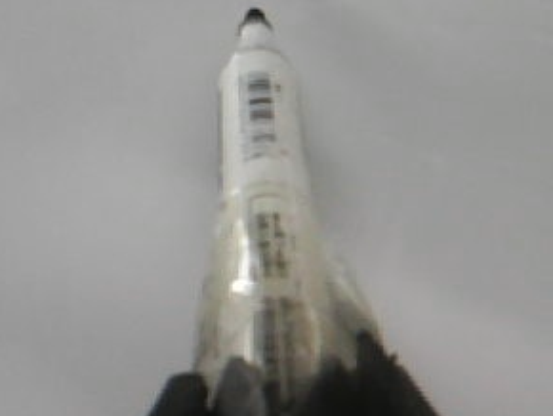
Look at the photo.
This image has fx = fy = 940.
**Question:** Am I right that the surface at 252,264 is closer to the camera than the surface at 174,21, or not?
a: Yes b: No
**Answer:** a: Yes

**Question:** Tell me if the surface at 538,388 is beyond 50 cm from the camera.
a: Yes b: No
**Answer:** b: No

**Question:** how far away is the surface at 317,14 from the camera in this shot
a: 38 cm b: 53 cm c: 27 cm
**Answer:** c: 27 cm

